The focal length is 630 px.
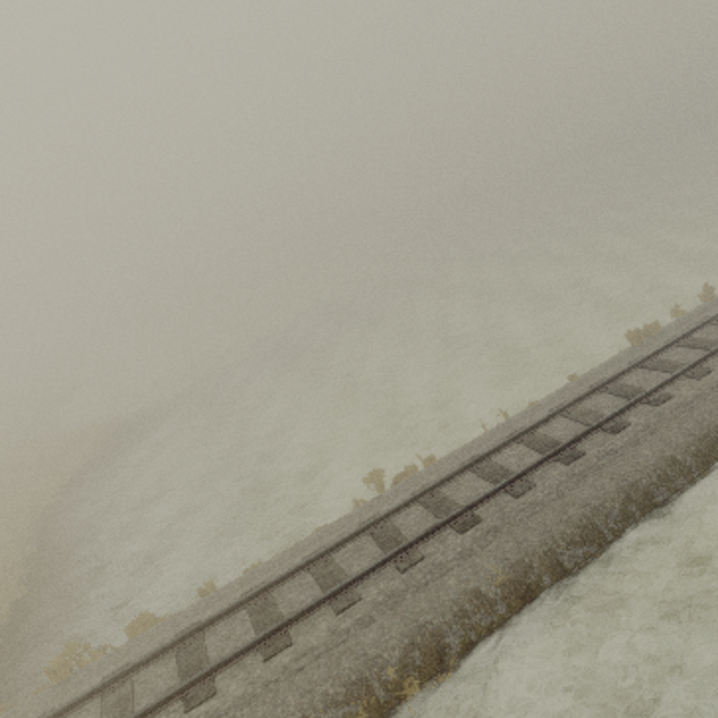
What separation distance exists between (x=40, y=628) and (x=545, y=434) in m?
14.2

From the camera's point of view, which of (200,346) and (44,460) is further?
(200,346)

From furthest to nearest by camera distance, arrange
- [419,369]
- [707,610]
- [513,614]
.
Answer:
1. [419,369]
2. [513,614]
3. [707,610]

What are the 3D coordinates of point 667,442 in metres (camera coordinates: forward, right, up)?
(12.77, 6.67, -1.81)

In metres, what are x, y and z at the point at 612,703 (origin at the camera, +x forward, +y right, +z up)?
(9.12, 3.83, -5.17)

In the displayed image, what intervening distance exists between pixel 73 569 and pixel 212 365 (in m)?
23.1

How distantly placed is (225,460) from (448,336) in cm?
1166

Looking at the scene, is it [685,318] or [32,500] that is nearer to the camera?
[685,318]

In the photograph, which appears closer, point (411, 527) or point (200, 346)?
point (411, 527)

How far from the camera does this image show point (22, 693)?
51.4 ft

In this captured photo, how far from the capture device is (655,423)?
13487 mm

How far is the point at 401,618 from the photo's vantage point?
1137cm

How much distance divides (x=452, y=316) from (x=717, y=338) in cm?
1789

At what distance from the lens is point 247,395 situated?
108ft

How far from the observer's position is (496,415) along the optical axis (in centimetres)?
2023

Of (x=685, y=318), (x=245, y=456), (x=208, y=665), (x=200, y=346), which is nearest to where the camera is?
(x=208, y=665)

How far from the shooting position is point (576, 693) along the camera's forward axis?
955cm

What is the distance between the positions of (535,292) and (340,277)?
1363 inches

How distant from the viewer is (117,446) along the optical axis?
32849 mm

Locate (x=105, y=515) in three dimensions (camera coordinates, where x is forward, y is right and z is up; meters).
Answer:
(24.52, -8.83, -5.59)

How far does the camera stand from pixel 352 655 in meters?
11.1
